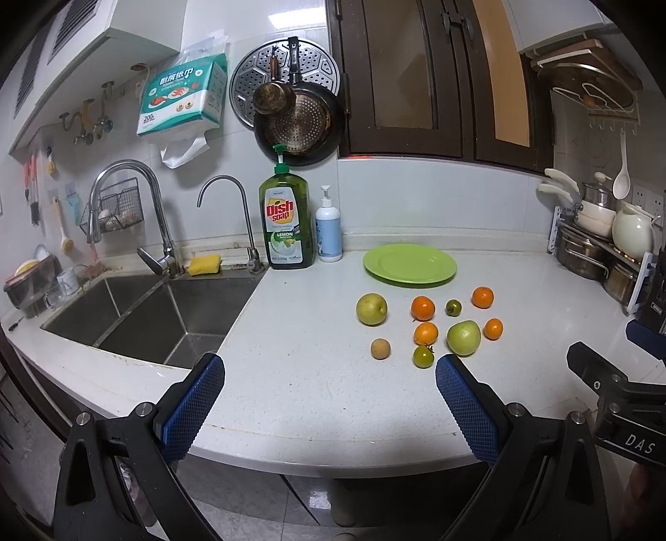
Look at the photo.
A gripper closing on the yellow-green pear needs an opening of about 0.05 metres.
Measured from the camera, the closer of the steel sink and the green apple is the green apple.
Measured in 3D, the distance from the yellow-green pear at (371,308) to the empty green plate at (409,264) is 0.25 metres.
